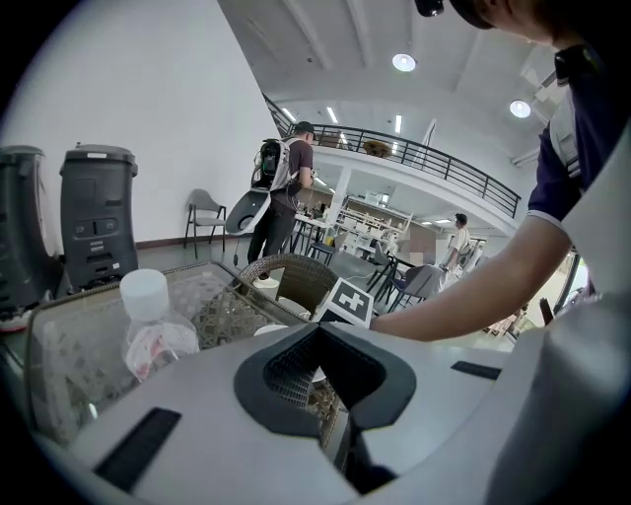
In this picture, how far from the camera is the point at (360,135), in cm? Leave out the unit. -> 357.5
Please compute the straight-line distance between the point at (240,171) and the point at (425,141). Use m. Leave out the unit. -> 6.019
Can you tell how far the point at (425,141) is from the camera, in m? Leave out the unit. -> 3.873
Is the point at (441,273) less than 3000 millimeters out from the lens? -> yes
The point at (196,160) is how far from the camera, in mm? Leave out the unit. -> 1369
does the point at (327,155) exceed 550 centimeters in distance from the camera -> no
